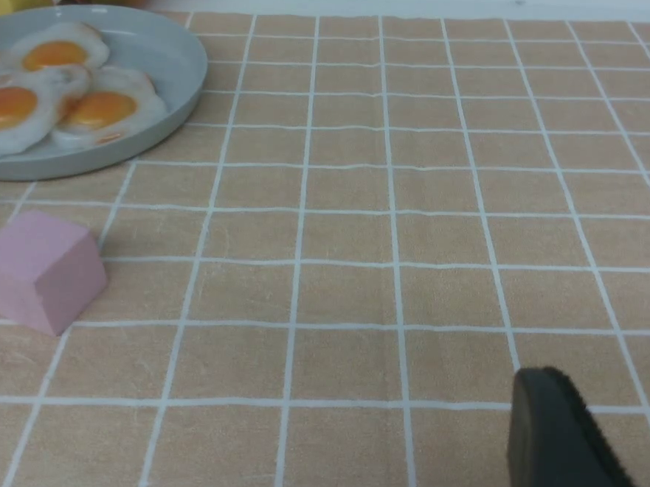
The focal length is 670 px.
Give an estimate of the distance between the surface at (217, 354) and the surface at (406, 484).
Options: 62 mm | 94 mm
94 mm
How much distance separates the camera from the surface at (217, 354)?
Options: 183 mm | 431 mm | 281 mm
281 mm
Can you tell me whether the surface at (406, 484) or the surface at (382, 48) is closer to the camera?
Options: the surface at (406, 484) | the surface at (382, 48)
the surface at (406, 484)
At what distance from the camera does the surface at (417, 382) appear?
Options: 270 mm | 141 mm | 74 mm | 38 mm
270 mm
